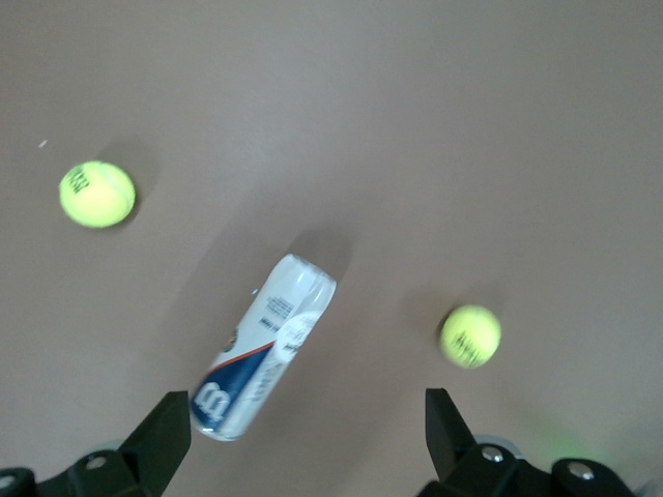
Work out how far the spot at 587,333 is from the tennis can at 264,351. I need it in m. around 0.461 m
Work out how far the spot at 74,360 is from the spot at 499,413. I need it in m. around 0.566 m
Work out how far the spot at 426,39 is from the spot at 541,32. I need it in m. around 0.150 m
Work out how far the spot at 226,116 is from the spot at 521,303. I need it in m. around 0.452 m
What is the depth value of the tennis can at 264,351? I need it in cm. around 43.4 cm
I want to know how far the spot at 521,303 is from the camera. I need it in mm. around 548 mm
